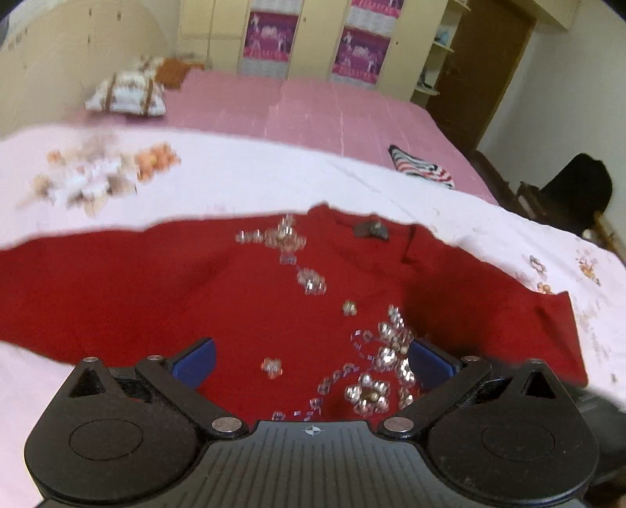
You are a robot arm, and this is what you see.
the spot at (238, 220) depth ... 26.9 cm
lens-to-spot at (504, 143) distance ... 254.0 cm
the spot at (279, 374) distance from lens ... 18.6 cm
